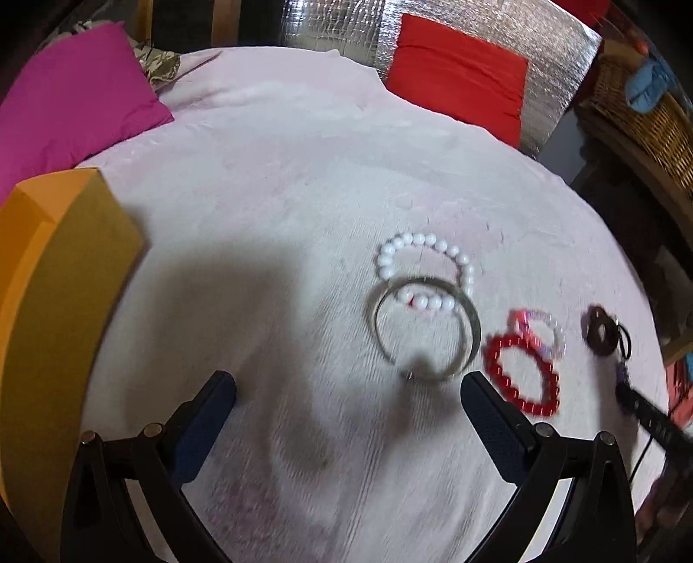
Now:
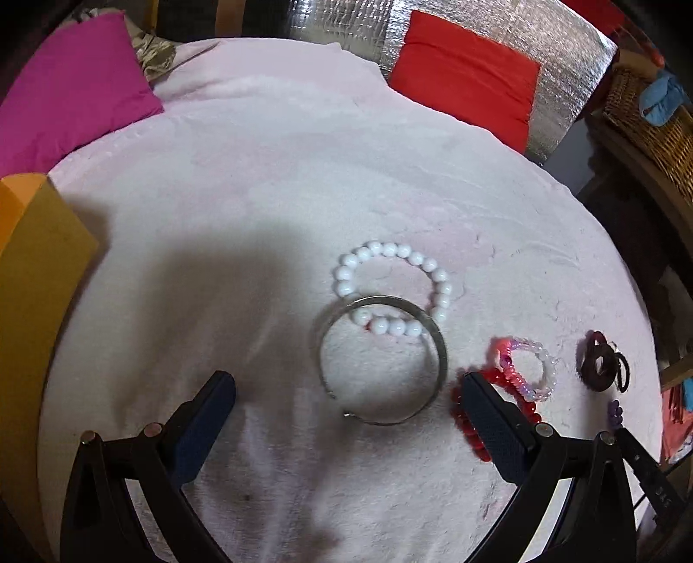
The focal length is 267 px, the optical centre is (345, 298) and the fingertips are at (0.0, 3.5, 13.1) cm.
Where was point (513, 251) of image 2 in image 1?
[519, 237]
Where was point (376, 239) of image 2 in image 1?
[405, 231]
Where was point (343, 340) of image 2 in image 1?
[392, 315]
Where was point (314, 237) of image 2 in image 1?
[352, 231]
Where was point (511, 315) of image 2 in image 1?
[523, 290]
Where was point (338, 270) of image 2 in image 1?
[379, 258]
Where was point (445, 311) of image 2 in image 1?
[471, 287]
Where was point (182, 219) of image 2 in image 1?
[224, 216]
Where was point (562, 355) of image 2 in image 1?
[569, 324]
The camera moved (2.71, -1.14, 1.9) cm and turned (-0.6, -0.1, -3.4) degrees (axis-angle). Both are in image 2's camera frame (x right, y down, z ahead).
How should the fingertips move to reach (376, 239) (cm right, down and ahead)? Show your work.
In image 1: (405, 231)
Lens distortion: too large to triangulate
Depth ≈ 16.8 cm
Right of the camera = (x - centre x) * depth / focal length = (376 - 345) * 16.8 / 267 = 2.0 cm
Down from the camera = (y - centre y) * depth / focal length = (239 - 298) * 16.8 / 267 = -3.7 cm
From the fingertips = (right, down, depth) - fingertips = (2.0, -3.7, 16.8) - (0.0, 3.5, 13.1) = (2.0, -7.2, 3.7) cm
Is that point where the fingertips would close? no
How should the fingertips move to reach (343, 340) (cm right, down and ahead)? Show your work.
In image 1: (392, 315)
Lens distortion: small
With the camera's turn undone = (392, 315) rotated by (0.6, 0.1, 3.4) degrees = (391, 315)
Disparity in x = 391 - 343 = 48 px
Pixels from centre = 391 - 345 = 46 px
Depth = (focal length * move right - pixels from centre * move ahead) / disparity = (267 * 2.71 - 46 * 1.9) / 48 = (723.57 - 87.4) / 48 = 636.17 / 48 = 13.3 cm
Right of the camera = (x - centre x) * depth / focal length = (343 - 345) * 13.3 / 267 = -0.1 cm
Down from the camera = (y - centre y) * depth / focal length = (340 - 298) * 13.3 / 267 = 2.1 cm
From the fingertips = (right, down, depth) - fingertips = (-0.1, 2.1, 13.3) - (0.0, 3.5, 13.1) = (-0.1, -1.4, 0.2) cm
Is that point where the fingertips would close? maybe
